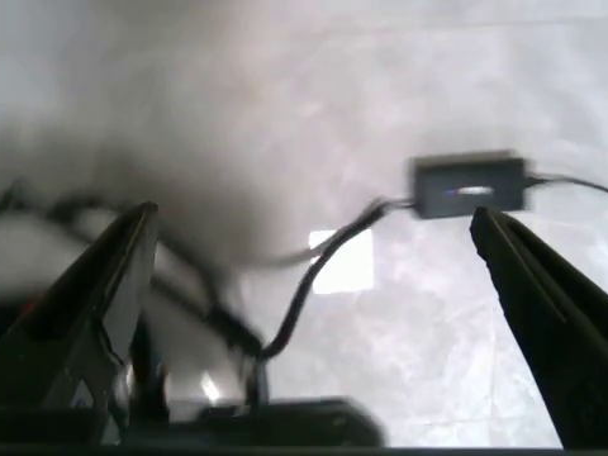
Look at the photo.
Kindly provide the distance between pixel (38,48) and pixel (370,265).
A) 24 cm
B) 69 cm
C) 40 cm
B

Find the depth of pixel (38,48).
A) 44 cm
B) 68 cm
B

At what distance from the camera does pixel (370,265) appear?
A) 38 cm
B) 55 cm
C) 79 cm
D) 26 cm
C

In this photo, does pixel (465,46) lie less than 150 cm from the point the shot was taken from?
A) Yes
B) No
A

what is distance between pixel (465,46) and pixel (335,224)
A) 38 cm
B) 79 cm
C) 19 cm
A

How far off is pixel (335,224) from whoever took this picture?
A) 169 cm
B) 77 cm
B

